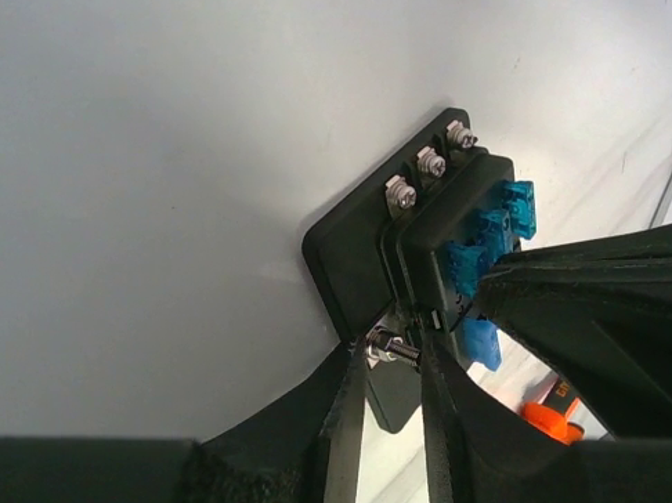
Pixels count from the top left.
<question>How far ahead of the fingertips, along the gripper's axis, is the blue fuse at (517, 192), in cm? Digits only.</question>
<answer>3.4</answer>
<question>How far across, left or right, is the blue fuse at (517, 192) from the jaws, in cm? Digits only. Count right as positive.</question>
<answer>+4.1</answer>
